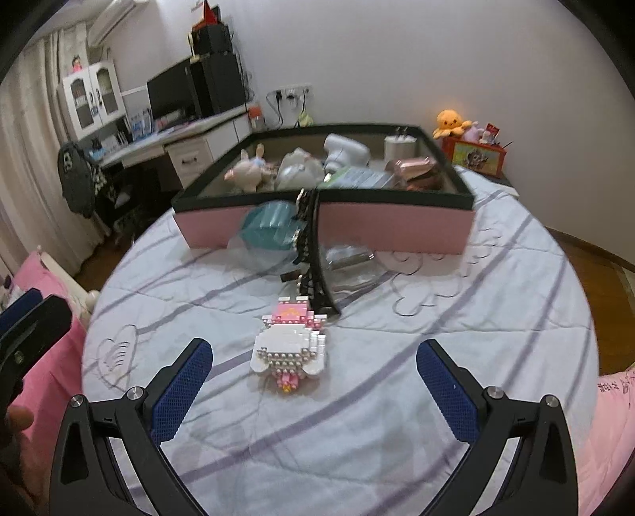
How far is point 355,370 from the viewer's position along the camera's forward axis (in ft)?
0.453

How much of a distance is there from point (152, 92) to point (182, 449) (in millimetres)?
2041

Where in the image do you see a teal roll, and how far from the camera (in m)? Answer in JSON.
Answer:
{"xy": [267, 226], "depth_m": 0.182}

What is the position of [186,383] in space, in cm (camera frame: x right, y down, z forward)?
(-5.0, 4.4, 8.0)

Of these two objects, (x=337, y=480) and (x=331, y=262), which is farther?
(x=331, y=262)

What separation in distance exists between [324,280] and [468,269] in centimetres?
12.5

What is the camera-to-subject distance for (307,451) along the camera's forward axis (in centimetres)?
10.6

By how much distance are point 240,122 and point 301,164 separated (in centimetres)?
123.7

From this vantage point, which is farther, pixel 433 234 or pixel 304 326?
pixel 433 234

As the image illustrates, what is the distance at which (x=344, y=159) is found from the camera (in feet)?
0.861

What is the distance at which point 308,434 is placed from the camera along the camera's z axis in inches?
4.46

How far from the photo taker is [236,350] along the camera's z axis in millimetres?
156

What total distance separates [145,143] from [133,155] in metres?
0.108

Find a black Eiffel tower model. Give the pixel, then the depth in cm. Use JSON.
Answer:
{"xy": [313, 254], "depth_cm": 16.9}

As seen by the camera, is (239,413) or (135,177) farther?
(135,177)

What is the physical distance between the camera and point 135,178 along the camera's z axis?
138.7cm

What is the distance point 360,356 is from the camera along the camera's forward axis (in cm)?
14.4

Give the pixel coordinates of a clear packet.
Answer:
[349,258]

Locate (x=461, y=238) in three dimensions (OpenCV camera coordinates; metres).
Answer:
(0.127, -0.029, 0.180)

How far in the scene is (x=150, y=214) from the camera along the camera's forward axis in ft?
5.555
